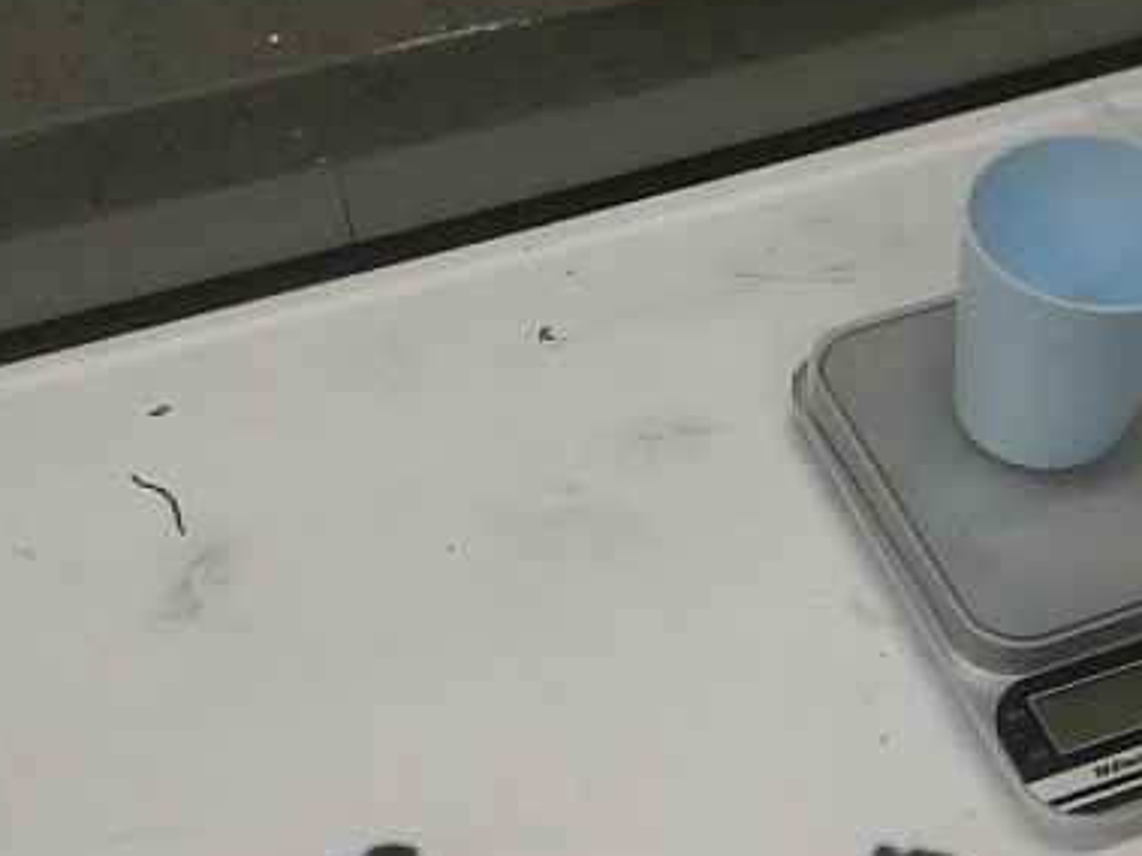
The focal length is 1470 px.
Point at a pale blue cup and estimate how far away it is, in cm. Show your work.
Location: (1095, 236)
Opposite edges: (1068, 466), (1104, 139)
Size in the image = sqrt((1104 - 1068)^2 + (466 - 139)^2) = 329 px
Actual size: about 9.9 cm
Depth = focal length * actual size / size in the image = 1470 * 9.9 / 329 = 44.2 cm
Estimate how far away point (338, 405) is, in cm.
55.2
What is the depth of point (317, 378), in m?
0.560
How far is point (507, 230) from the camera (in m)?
0.621
